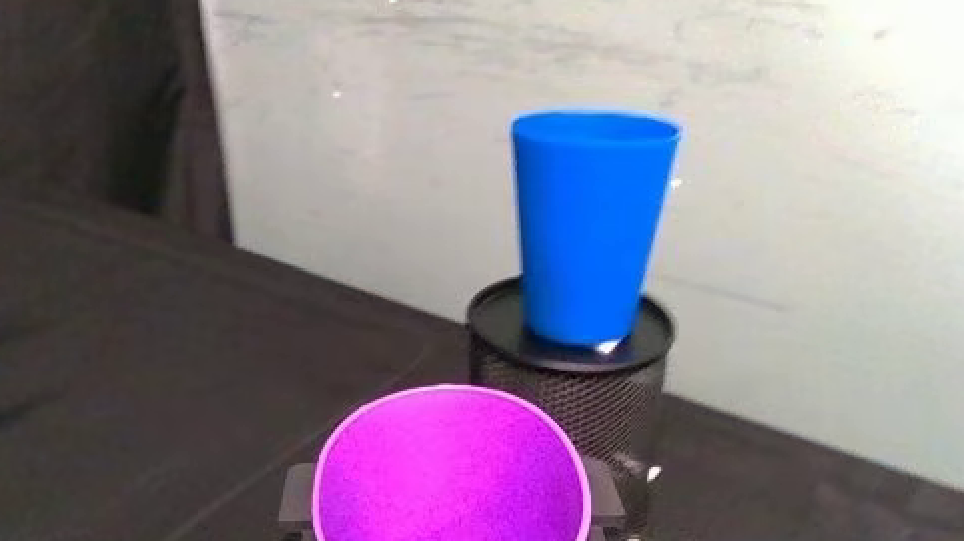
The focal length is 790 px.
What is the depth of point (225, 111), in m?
1.066
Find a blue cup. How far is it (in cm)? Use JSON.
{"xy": [594, 169], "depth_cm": 27.3}
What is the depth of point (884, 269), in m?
0.601
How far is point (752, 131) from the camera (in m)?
0.634
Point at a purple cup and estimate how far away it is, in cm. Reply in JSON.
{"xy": [451, 497], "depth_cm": 17.2}
